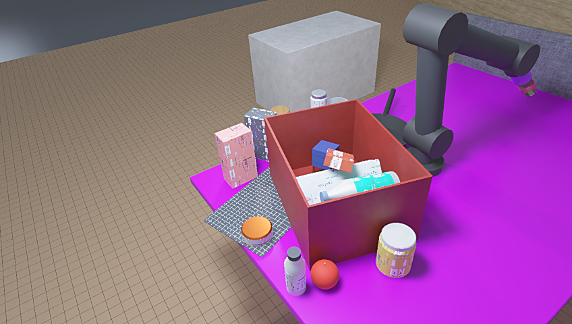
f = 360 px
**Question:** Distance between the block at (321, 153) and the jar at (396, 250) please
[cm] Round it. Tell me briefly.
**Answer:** roughly 39 cm

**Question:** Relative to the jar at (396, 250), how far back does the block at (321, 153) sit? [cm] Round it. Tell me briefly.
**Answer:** 29 cm behind.

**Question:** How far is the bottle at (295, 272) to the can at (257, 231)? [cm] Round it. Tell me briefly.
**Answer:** ~20 cm

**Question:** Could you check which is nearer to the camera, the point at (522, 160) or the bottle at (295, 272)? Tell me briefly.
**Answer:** The bottle at (295, 272).

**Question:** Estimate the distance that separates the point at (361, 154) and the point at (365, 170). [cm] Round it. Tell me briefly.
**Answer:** Roughly 21 cm in a straight line.

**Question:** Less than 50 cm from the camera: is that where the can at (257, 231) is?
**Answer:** No

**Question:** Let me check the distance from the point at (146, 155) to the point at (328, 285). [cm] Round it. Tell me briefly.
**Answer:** Best guess: 203 cm.

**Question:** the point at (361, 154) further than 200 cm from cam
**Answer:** No

